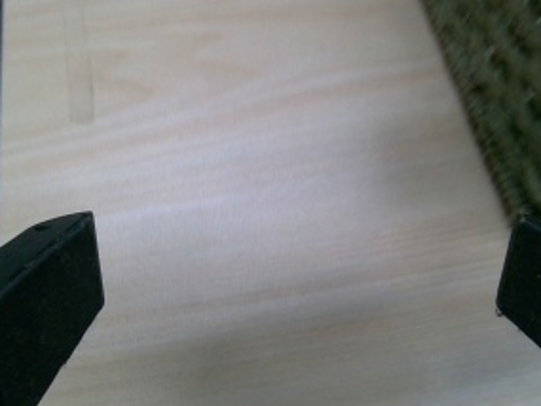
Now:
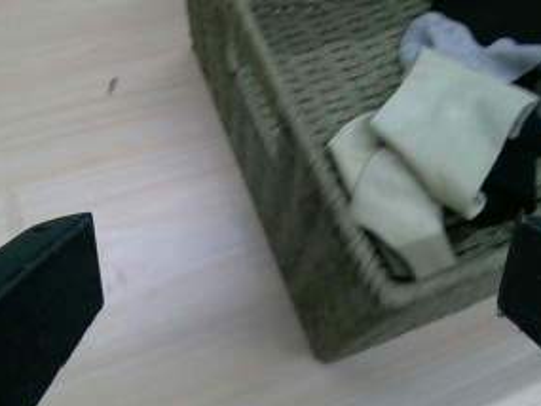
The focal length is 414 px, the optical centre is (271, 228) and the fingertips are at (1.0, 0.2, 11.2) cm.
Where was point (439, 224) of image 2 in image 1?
out of view
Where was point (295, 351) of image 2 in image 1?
[483, 225]
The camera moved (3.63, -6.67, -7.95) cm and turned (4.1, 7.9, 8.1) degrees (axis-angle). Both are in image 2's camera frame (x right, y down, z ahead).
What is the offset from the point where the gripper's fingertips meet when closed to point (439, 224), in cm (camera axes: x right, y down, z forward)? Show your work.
In image 1: out of view, so can't triangulate
Depth ~ 24.0 cm
Right of the camera = (x - centre x) * depth / focal length = (439 - 271) * 24.0 / 414 = 9.7 cm
Down from the camera = (y - centre y) * depth / focal length = (224 - 228) * 24.0 / 414 = -0.2 cm
Offset = (right, down, depth) - fingertips = (9.7, -0.2, 24.0) - (1.0, 0.2, 11.2) = (8.7, -0.4, 12.8) cm
If I closed now, would that point be between the fingertips? no
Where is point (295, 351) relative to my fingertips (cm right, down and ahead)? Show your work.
In image 1: (483, 225)
Lens distortion: small
With the camera's turn undone = (483, 225) rotated by (-4.1, -7.9, -8.1) degrees = (415, 230)
Disparity in y = 230 - 351 = -121 px
Pixels from centre = 230 - 228 = 2 px
Depth = (focal length * move down - pixels from centre * move ahead) / disparity = (414 * (-6.67) - 2 * (-7.95)) / (-121) = (-2761.38 - (-15.9)) / (-121) = -2745.48 / (-121) = 22.7 cm
Right of the camera = (x - centre x) * depth / focal length = (295 - 271) * 22.7 / 414 = 1.3 cm
Down from the camera = (y - centre y) * depth / focal length = (351 - 228) * 22.7 / 414 = 6.7 cm
Offset = (right, down, depth) - fingertips = (1.3, 6.7, 22.7) - (1.0, 0.2, 11.2) = (0.3, 6.5, 11.5) cm
If I closed now, would that point be between the fingertips? no
